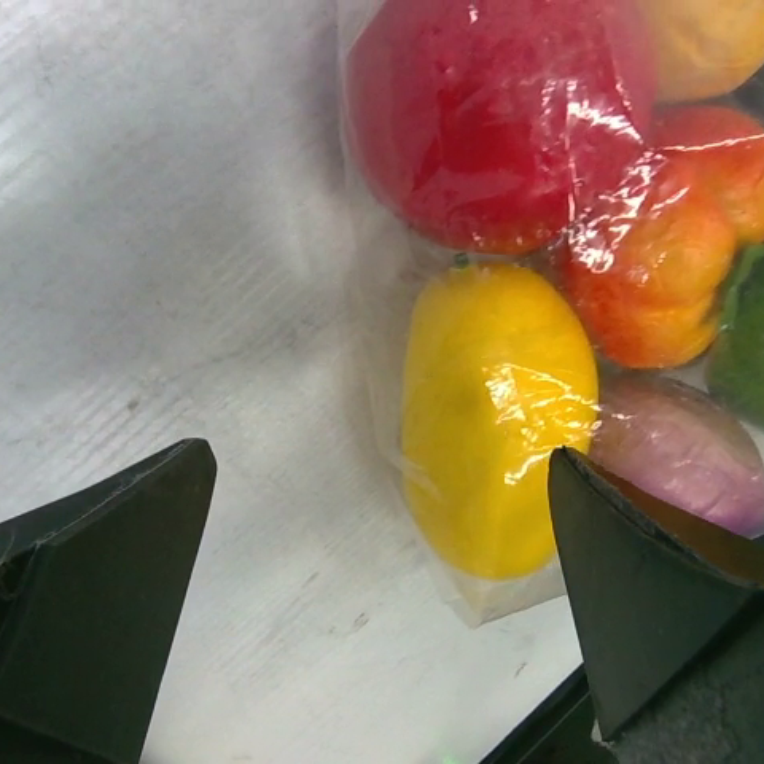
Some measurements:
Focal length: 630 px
Q: Which of the yellow lemon located at (500,393) or the red fruit located at (500,112) survives longer if the picture is cropped downward from its top? Return JSON.
A: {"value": "the yellow lemon"}
Q: If you swept your eyes up from the bottom edge of the picture, which of the red fruit located at (500,112) or the yellow lemon located at (500,393) would you come to first? Return JSON.
A: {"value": "the yellow lemon"}
